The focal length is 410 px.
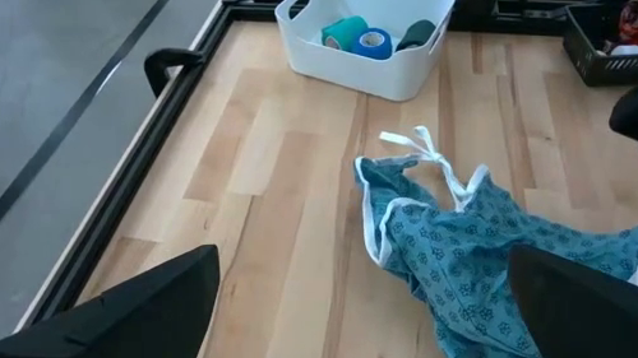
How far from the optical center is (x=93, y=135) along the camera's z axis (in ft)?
5.602

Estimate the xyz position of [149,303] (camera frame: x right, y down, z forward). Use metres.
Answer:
(-0.030, 0.022, 0.073)

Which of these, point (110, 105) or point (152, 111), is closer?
point (152, 111)

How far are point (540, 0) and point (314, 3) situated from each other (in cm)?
32.1

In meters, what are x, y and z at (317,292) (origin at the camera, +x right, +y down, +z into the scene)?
(-0.002, 0.098, 0.355)

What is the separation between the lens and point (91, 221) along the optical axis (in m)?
0.406

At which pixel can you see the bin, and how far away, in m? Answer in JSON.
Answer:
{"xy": [363, 69], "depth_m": 0.486}

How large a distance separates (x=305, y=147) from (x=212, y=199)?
0.116 meters

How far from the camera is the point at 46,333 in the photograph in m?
0.061

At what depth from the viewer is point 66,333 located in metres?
0.061

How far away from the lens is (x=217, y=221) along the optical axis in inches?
16.13

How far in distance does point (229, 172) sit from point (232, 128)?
2.69 inches

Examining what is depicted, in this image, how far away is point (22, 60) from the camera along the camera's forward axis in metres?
2.079

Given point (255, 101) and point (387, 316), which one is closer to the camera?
point (387, 316)

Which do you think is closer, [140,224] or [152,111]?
[140,224]

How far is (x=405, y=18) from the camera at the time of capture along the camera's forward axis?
0.547 meters

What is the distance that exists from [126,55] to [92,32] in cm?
33.6

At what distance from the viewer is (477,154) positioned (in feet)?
1.448
